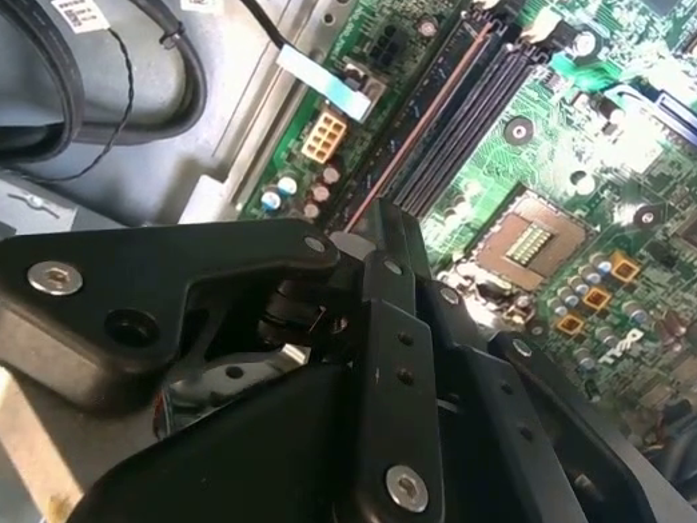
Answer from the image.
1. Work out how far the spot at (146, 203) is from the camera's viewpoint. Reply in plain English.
It's about 243 mm away.
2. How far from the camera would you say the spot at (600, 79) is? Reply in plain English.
196 mm.
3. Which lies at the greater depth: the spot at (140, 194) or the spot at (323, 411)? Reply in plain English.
The spot at (140, 194), I'd say.
